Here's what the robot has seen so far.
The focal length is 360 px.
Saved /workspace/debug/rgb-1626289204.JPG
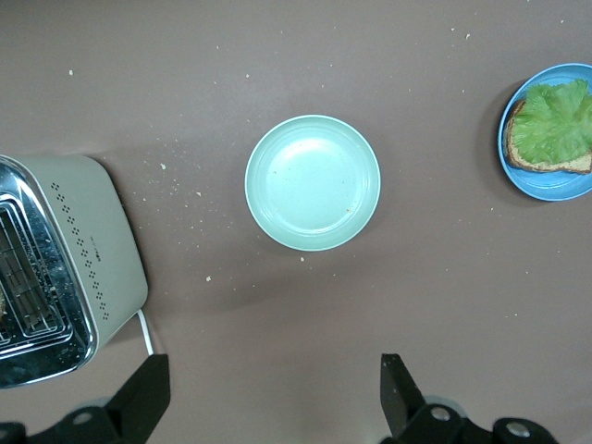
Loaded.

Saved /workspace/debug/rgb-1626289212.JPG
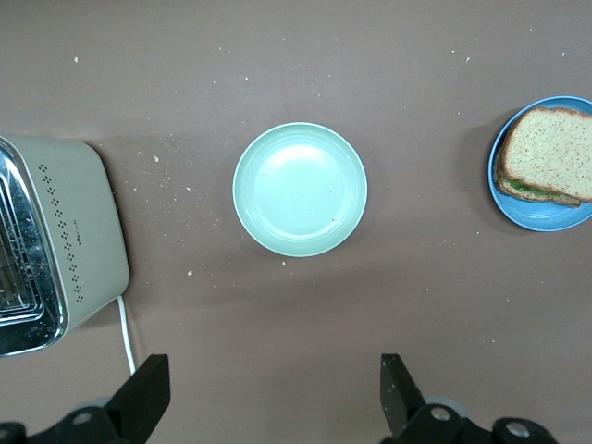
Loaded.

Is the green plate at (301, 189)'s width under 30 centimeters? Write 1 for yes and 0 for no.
1
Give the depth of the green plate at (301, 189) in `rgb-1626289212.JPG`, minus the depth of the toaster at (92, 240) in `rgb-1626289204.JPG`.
12.2 centimeters.
